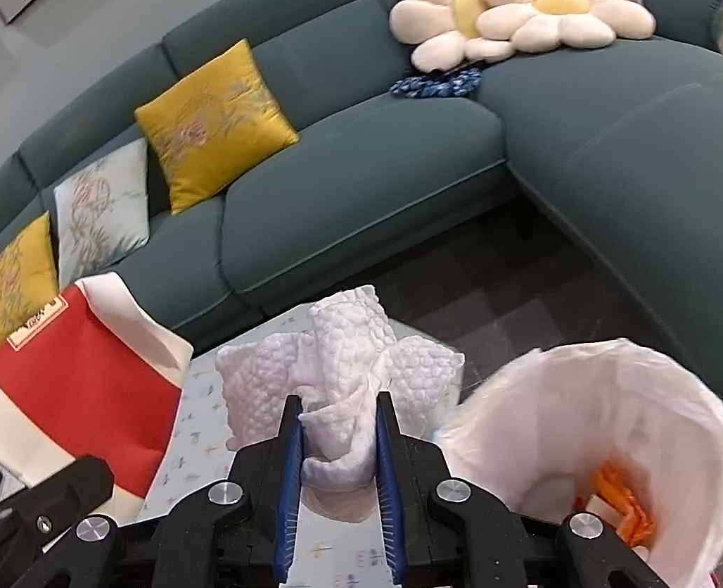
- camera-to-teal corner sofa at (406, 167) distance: 89.3 cm.
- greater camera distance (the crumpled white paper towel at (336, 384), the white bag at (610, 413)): The white bag.
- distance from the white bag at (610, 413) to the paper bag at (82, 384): 42.6 cm.
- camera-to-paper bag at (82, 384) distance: 13.0 cm.
